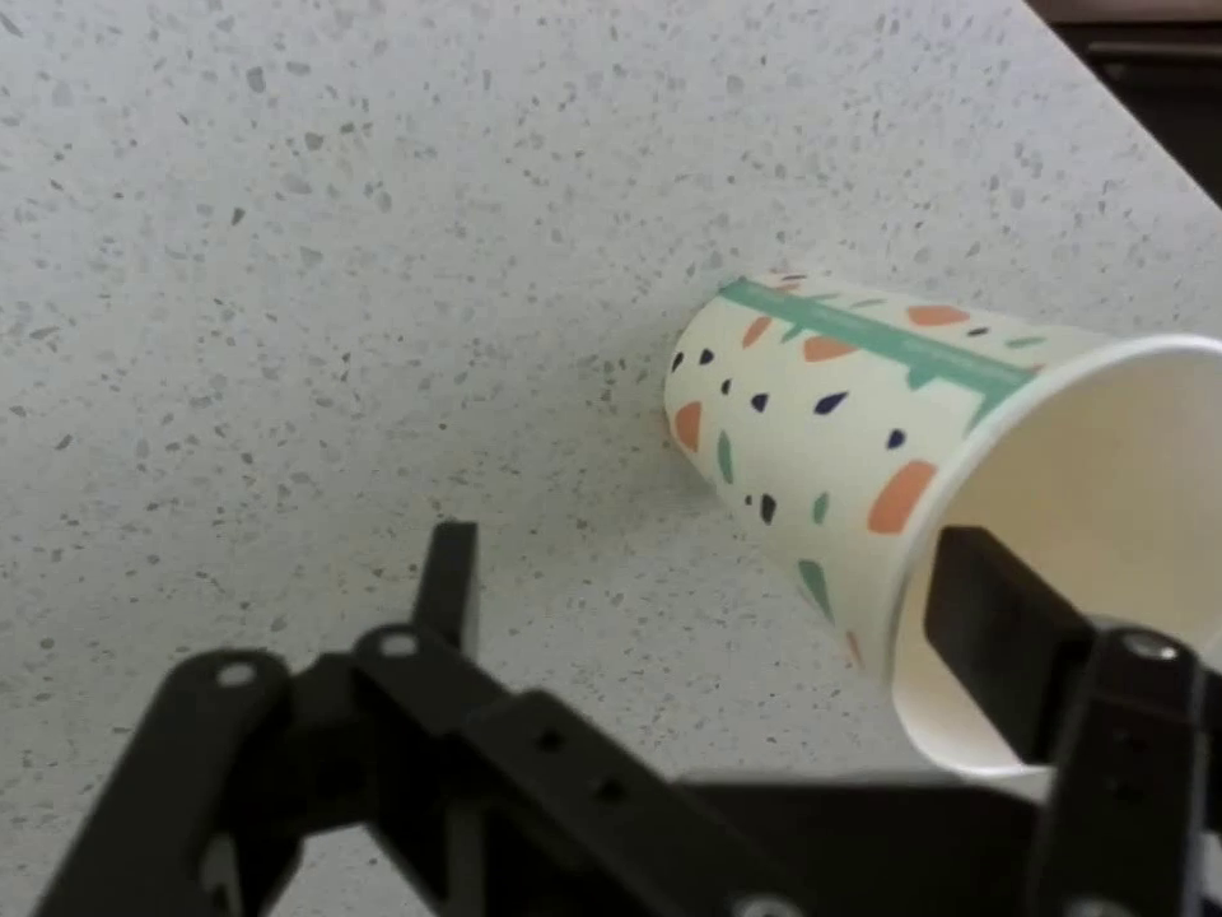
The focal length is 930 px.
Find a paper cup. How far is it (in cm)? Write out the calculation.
Pixel: (886, 415)
Endpoints: (803, 595), (1123, 340)
Span in pixels = √((1123 − 803)² + (595 − 340)²) = 409 px
Physical span ≈ 6.9 cm
Distance from the camera = focal length × physical span ÷ span in pixels = 930 × 6.9 ÷ 409 = 15.7 cm
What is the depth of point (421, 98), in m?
0.201
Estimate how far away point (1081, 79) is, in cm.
25.2
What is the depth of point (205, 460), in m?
0.218
